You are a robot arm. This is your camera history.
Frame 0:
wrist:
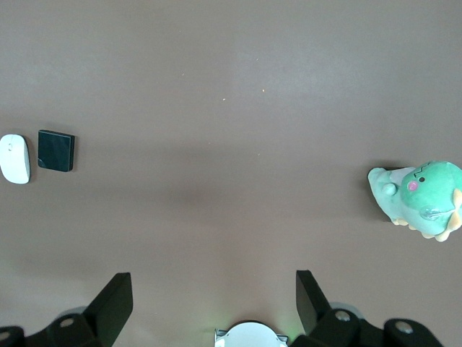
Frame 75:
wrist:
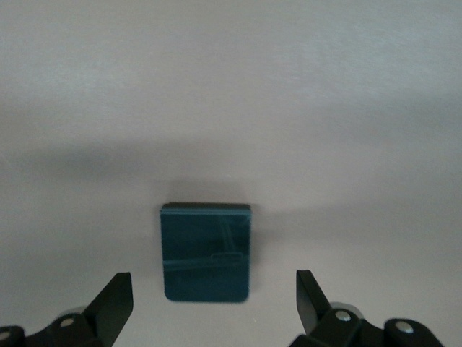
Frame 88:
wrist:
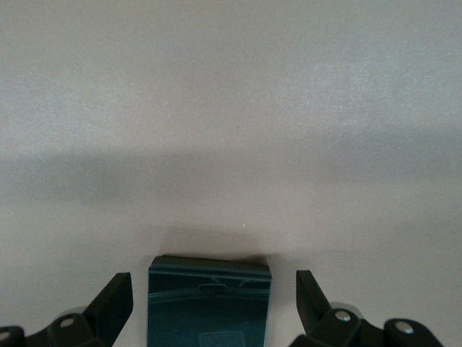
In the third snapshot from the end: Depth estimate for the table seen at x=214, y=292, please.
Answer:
694 millimetres
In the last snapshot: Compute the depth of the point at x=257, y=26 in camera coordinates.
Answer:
153 millimetres
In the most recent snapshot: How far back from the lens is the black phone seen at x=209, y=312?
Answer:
160 millimetres
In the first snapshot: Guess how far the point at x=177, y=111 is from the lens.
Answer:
593 millimetres
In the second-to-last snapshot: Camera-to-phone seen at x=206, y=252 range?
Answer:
217 millimetres
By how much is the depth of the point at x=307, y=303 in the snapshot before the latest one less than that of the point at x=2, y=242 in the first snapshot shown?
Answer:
568 millimetres
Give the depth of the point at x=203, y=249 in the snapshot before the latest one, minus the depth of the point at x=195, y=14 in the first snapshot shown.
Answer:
-330 millimetres
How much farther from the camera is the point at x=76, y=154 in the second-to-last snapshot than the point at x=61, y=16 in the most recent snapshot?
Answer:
66 millimetres
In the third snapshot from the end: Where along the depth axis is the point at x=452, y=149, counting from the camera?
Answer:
582 millimetres
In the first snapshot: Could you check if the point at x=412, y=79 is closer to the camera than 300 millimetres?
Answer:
nope
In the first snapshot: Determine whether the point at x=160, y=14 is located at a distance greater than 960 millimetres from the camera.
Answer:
nope
